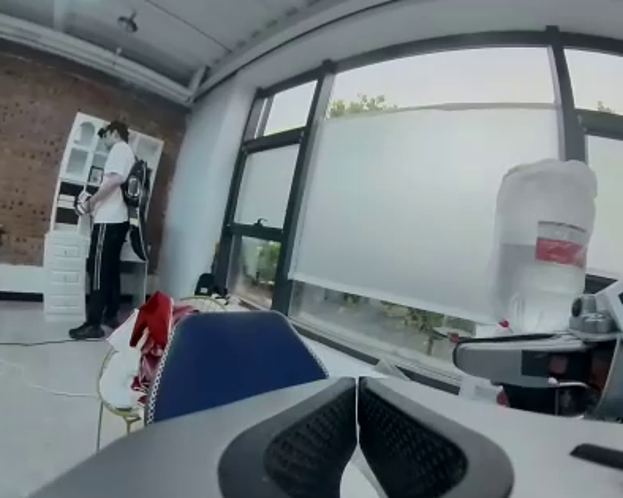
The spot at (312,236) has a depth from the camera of 185.9 centimetres.
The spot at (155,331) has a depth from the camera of 69.9 centimetres.
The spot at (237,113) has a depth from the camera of 240.8 centimetres.
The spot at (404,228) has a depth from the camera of 139.5 centimetres.
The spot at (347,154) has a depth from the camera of 172.3 centimetres.
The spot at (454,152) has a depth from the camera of 122.2 centimetres.
